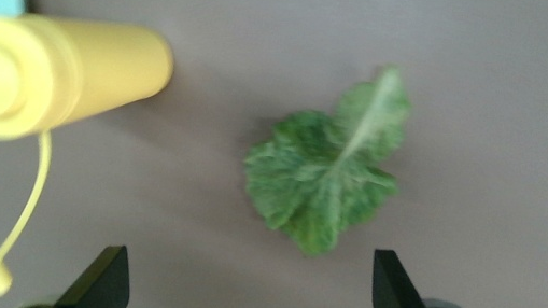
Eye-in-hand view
<question>To nest the yellow bottle seen at (27, 74) onto the green lettuce leaf, which horizontal direction must the yellow bottle seen at (27, 74) move as the camera sees it: left or right?</question>
<answer>Right</answer>
<question>With the camera turning rightward, would whatever is at the centre of the current view leave the shot earlier or later than the yellow bottle seen at (27, 74)?</question>
<answer>Later</answer>
<question>In a top-to-bottom list of what's in the photo, would the green lettuce leaf be placed after the yellow bottle seen at (27, 74)?</question>
<answer>Yes</answer>
<question>If your eyes travel down the frame, which of the green lettuce leaf or the yellow bottle seen at (27, 74) is the final one they meet?</question>
<answer>The green lettuce leaf</answer>
